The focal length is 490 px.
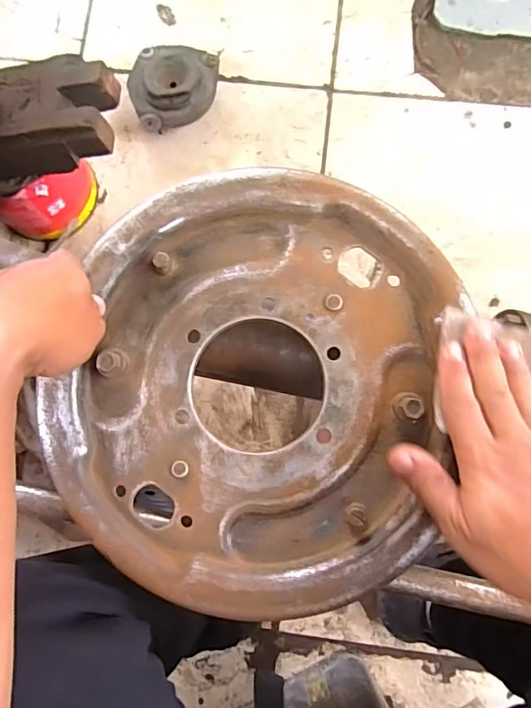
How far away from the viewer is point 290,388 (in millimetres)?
391

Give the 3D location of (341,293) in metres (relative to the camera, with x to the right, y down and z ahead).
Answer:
(0.053, -0.042, 0.350)

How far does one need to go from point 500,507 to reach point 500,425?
0.056 meters

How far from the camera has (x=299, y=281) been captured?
35.3 cm

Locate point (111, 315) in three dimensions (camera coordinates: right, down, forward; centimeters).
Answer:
(-11.1, -2.8, 35.5)

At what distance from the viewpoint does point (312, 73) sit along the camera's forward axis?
792 mm

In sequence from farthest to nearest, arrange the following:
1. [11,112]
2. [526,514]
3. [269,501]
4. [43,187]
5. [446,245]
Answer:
[446,245], [43,187], [11,112], [269,501], [526,514]

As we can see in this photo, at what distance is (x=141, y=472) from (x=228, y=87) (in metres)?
0.672

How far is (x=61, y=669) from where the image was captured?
233 mm

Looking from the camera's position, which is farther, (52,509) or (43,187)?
(43,187)

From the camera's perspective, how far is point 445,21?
80.1 centimetres

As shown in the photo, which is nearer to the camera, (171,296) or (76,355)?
(76,355)

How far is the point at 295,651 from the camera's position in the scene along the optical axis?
0.633m

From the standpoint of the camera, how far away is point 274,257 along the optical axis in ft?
1.175

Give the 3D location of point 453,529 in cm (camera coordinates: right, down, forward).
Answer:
(10.5, 9.8, 27.3)

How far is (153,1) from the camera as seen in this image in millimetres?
817

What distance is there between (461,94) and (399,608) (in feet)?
2.449

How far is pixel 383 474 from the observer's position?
33.5cm

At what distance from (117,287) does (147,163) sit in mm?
490

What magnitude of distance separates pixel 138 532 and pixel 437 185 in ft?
2.229

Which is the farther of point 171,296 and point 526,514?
point 171,296

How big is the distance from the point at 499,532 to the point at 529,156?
694mm

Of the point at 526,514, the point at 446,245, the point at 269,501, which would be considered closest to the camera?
the point at 526,514
